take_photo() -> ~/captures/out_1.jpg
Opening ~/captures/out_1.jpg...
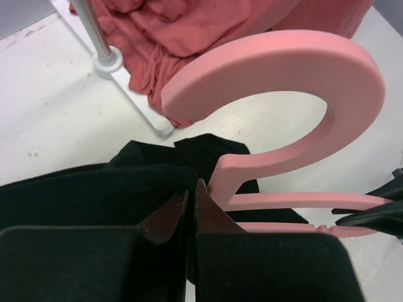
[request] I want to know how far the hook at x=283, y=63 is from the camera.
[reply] 7.0 cm
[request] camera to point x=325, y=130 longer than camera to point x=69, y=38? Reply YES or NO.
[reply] NO
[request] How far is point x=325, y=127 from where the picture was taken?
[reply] 9.8 cm
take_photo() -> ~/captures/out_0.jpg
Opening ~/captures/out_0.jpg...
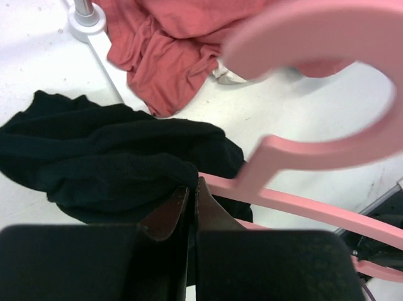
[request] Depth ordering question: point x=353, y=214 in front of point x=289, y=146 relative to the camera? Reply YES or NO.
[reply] NO
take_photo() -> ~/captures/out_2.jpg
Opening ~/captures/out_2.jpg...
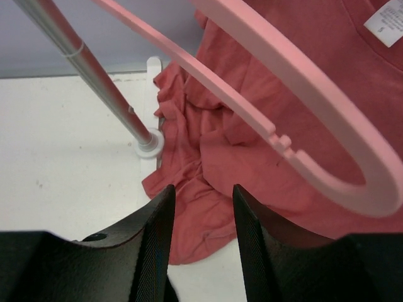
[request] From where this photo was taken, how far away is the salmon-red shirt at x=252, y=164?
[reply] 37.8 cm
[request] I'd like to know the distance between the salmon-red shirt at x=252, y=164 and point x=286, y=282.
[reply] 32.8 cm
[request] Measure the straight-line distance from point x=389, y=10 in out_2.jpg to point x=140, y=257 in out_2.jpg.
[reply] 21.4 cm
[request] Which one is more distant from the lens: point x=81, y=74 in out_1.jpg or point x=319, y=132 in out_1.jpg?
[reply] Point x=81, y=74 in out_1.jpg
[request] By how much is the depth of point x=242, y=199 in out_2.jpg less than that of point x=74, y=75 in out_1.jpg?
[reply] 36.3 cm
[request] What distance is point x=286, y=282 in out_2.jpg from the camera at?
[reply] 5.5 cm
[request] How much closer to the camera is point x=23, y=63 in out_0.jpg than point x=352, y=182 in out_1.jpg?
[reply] 10.9 cm
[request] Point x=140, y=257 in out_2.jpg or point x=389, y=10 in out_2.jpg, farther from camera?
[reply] Point x=389, y=10 in out_2.jpg
